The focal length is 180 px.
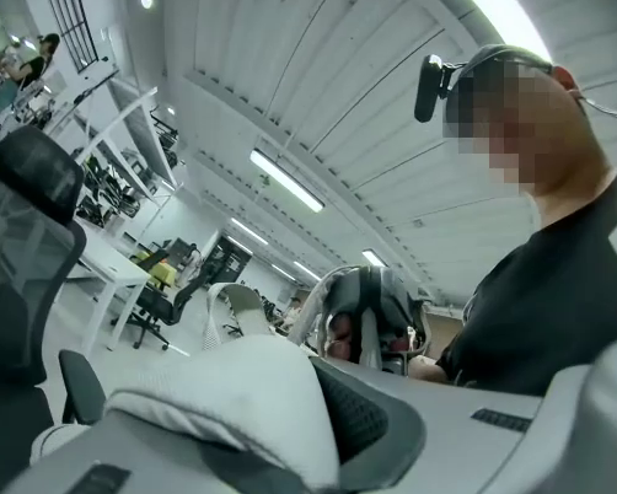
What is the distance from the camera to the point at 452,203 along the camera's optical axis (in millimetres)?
1911

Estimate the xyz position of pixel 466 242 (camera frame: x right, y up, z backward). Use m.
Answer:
(2.238, 0.105, -2.205)

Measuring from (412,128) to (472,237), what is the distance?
1.667 meters

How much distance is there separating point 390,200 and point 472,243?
1336 mm

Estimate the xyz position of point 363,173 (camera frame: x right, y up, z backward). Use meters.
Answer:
(0.724, 0.979, -2.371)

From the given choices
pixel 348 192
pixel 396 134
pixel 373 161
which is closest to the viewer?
pixel 396 134

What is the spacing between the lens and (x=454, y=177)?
1664 millimetres

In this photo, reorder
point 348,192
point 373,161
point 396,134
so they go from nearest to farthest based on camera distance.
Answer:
point 396,134, point 373,161, point 348,192

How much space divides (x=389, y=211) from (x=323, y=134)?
144.4cm

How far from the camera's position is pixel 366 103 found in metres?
1.552

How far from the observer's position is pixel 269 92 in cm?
191.8

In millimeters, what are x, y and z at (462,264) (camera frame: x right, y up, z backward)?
(2549, -244, -2573)

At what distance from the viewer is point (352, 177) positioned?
8.319ft

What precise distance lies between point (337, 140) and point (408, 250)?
88.02 inches

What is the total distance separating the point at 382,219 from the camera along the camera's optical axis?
2.912 metres

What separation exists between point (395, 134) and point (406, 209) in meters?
1.103

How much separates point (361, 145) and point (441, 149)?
86.5 centimetres

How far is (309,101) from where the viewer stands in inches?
71.67

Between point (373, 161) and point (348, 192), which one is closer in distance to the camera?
point (373, 161)

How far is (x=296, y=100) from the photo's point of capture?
1.871 m

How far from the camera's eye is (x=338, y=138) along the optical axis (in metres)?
2.091

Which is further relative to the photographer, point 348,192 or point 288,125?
point 348,192
